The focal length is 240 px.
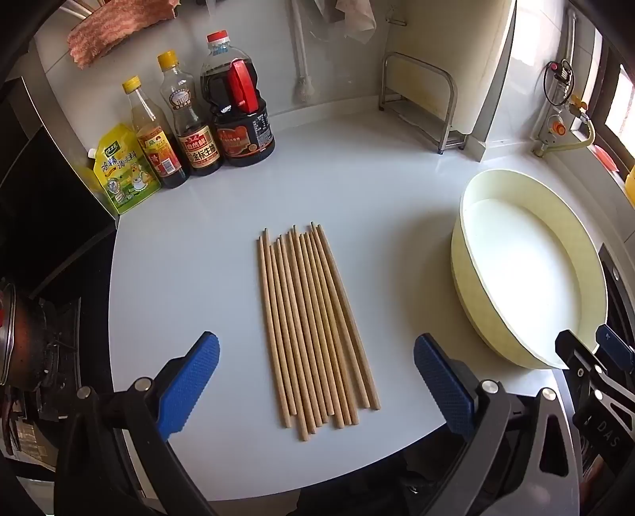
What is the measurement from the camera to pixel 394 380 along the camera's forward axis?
0.23 meters

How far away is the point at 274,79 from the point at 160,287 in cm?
43.1

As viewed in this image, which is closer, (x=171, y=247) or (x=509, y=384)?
(x=509, y=384)

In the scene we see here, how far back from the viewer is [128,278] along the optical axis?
315 millimetres

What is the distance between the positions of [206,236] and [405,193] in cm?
31.1

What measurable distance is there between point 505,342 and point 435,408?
0.10 meters

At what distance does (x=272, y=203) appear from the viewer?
35.8 cm

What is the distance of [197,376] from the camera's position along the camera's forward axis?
8.4 cm

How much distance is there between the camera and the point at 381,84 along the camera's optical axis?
44.4cm

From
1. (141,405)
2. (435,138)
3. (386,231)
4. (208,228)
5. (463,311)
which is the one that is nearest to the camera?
(141,405)

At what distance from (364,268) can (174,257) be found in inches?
10.89

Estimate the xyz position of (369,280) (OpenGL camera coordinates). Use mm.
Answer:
(62, -16, -284)

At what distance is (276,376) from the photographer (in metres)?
0.24

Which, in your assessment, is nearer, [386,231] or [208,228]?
[386,231]

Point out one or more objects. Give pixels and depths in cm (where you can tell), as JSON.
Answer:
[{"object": "steel rack", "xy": [421, 107]}, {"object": "seasoning pouch", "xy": [119, 175], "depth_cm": 35.1}, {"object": "chopsticks", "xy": [314, 330], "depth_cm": 25.6}]

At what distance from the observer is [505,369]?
0.21 metres

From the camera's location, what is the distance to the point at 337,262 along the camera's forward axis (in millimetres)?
299

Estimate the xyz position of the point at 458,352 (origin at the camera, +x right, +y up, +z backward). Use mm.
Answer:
(160, -97, -230)
